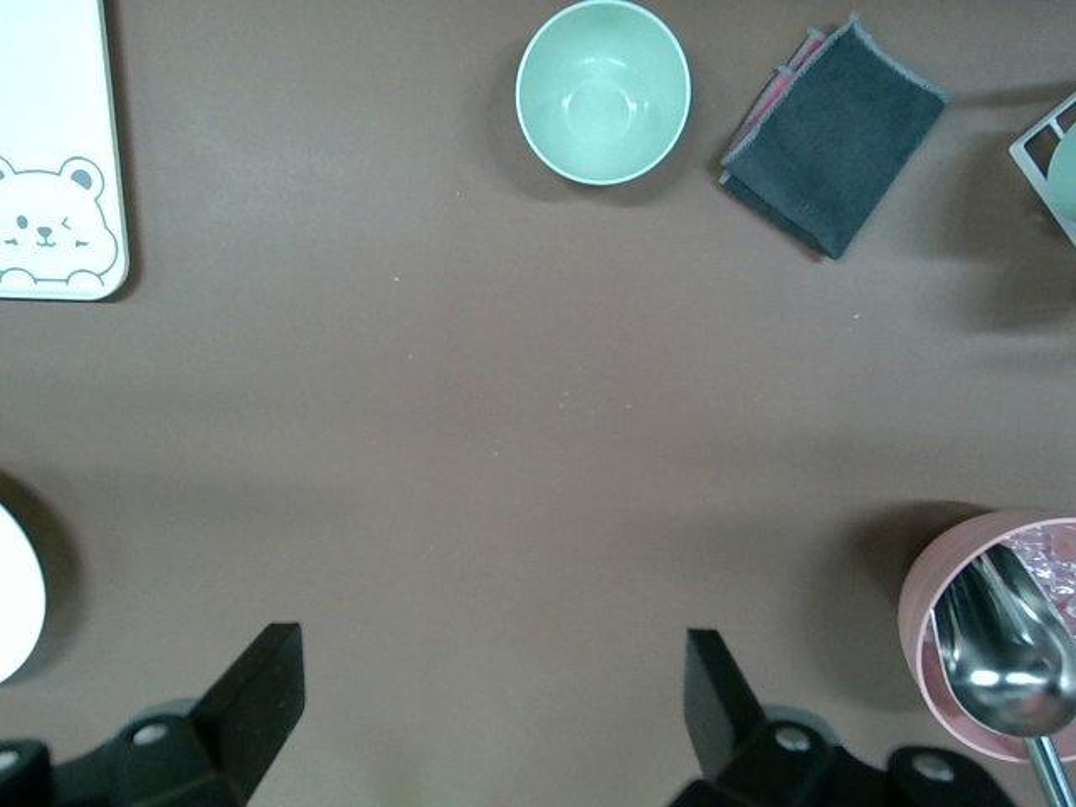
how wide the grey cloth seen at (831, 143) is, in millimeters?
approx. 145 millimeters
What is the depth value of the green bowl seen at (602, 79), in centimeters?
approx. 48.6 centimeters
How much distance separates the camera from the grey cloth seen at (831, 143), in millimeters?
approx. 485 millimeters
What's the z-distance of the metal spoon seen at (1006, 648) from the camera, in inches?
approx. 19.7 inches
